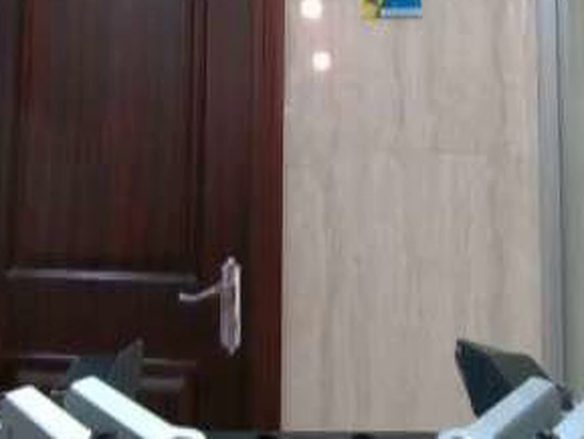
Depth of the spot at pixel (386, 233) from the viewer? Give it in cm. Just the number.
131.4
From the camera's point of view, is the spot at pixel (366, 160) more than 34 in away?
yes
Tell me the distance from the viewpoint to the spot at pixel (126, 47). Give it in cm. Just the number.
144.7
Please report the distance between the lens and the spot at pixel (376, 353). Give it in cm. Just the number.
130.5
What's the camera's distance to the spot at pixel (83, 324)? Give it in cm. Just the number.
142.8
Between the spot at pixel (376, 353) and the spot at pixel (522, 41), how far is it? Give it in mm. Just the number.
548
